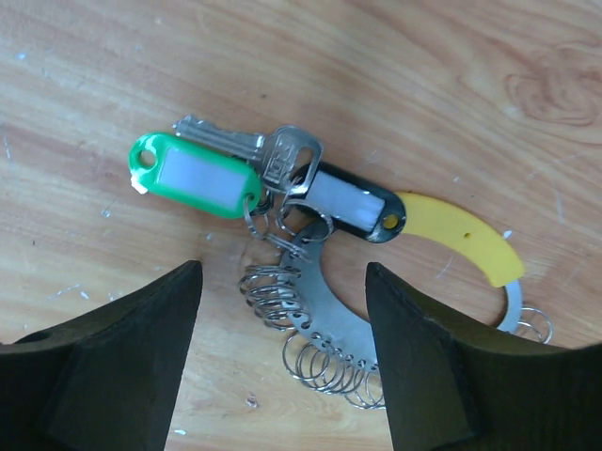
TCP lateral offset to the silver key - 0.3 cm to the left.
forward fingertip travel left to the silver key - 2.6 cm.
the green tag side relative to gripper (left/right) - Left.
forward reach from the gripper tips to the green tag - 1.8 cm.
